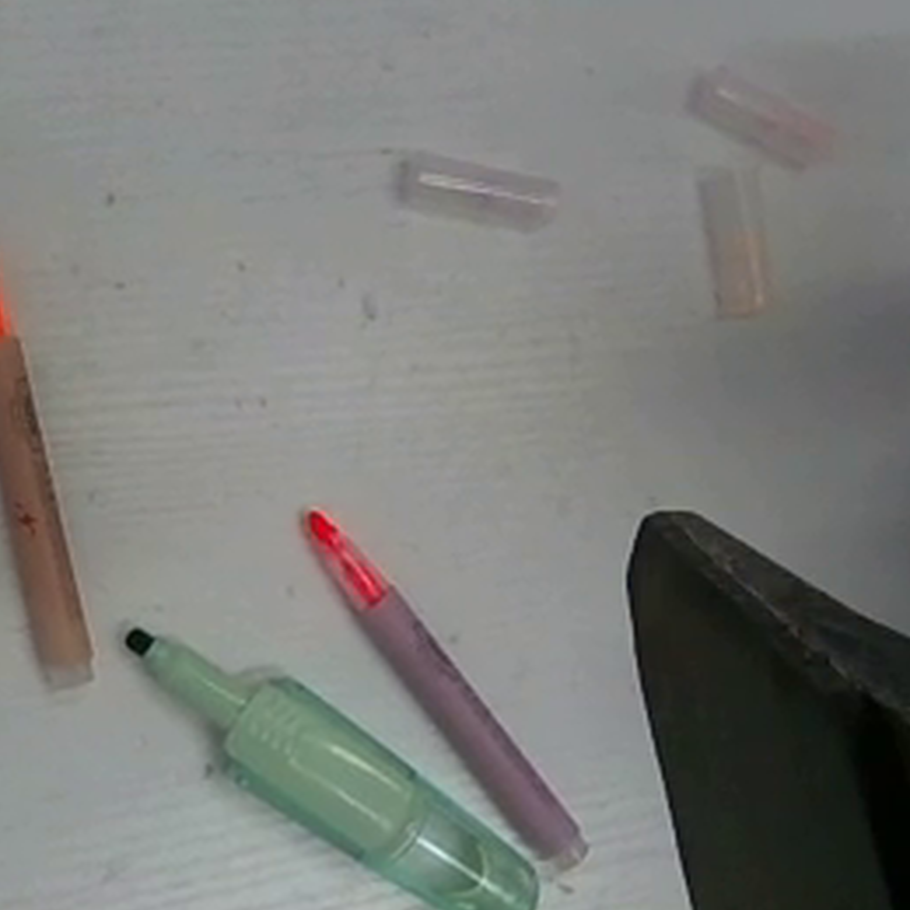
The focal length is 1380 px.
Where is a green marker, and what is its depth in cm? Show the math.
Position in the image: (299, 754)
Edges: (128, 640), (533, 909)
Size in the image = sqrt((533 - 128)^2 + (909 - 640)^2) = 486 px
True size: about 11.5 cm
Depth = focal length * true size / size in the image = 1380 * 11.5 / 486 = 32.7 cm
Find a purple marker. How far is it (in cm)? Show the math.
Position in the image: (414, 652)
Edges: (309, 517), (573, 862)
Size in the image = sqrt((573 - 309)^2 + (862 - 517)^2) = 434 px
True size: about 10.5 cm
Depth = focal length * true size / size in the image = 1380 * 10.5 / 434 = 33.4 cm
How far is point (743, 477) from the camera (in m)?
0.364
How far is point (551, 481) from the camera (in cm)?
35.0
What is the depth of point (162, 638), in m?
0.316
